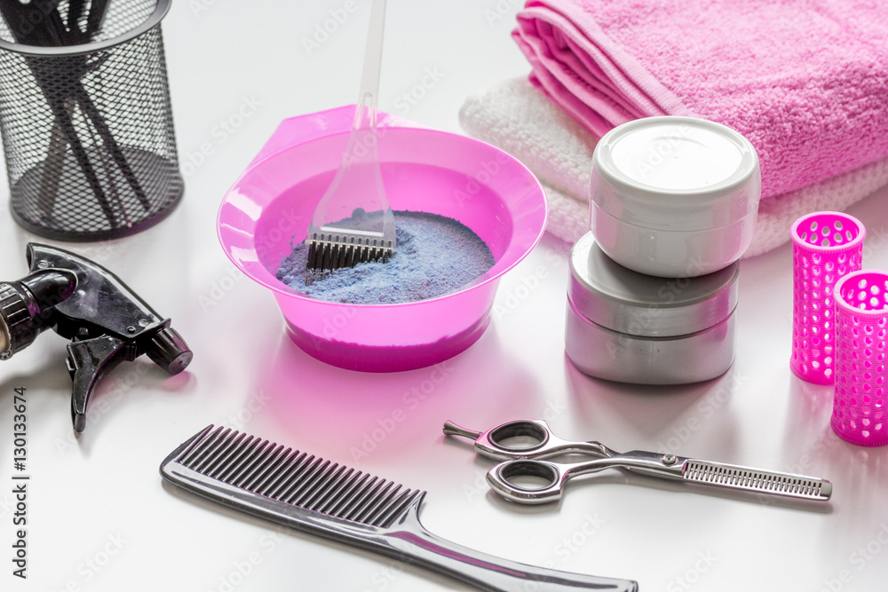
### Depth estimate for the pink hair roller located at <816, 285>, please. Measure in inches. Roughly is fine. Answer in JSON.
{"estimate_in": 24}

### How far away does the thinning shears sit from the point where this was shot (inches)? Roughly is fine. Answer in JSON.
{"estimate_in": 23}

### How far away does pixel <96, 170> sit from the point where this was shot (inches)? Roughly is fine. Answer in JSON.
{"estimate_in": 29}

